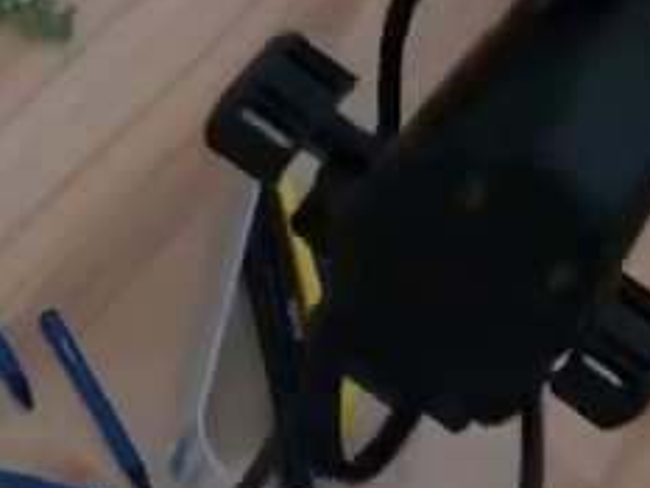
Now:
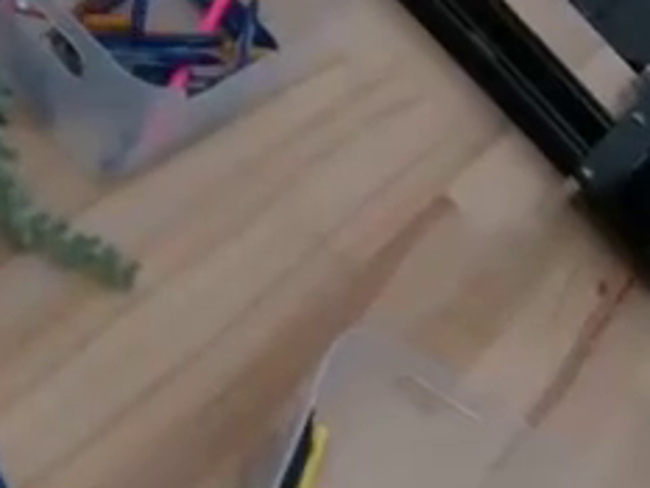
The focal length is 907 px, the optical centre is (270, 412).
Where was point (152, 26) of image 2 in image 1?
out of view
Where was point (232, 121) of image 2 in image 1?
out of view
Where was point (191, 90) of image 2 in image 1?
out of view
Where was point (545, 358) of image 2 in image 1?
hidden
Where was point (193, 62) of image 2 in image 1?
out of view
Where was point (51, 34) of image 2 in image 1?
out of view
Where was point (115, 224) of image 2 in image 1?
out of view
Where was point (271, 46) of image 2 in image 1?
out of view
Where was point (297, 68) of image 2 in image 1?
out of view
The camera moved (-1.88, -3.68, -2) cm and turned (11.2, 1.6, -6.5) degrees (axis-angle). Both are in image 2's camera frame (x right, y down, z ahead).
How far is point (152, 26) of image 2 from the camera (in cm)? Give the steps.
Same point in image 1: out of view, so can't triangulate
Depth by eye ≈ 54.6 cm
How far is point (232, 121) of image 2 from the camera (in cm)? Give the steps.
Same point in image 1: out of view, so can't triangulate
Depth by eye ≈ 54.8 cm
